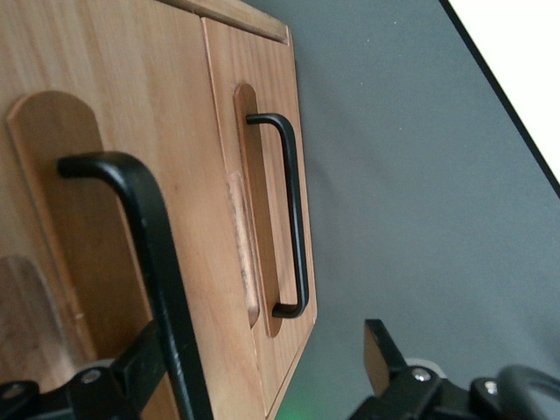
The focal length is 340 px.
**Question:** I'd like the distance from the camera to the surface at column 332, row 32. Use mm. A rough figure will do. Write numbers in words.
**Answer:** Three hundred twenty-five millimetres

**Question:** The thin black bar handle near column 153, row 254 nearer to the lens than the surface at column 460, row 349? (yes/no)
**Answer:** Yes

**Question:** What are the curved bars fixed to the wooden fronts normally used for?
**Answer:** Pulling the fronts open.

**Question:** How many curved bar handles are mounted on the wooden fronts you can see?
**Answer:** Two.

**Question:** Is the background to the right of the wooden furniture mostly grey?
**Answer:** Yes, mostly grey.

